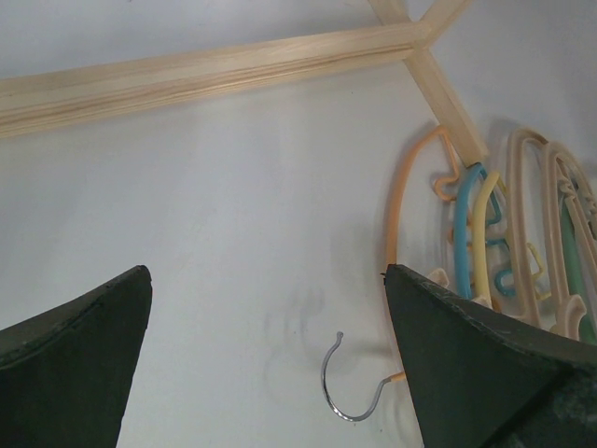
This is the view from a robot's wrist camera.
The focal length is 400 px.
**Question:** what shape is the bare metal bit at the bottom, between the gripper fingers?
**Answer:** curved hook, roughly S-shaped

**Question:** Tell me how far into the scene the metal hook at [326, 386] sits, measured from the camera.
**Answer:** 28.1 cm

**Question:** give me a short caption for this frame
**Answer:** Gripper over colorful hangers by a wooden frame

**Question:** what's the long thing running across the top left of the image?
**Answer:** a light wooden bar

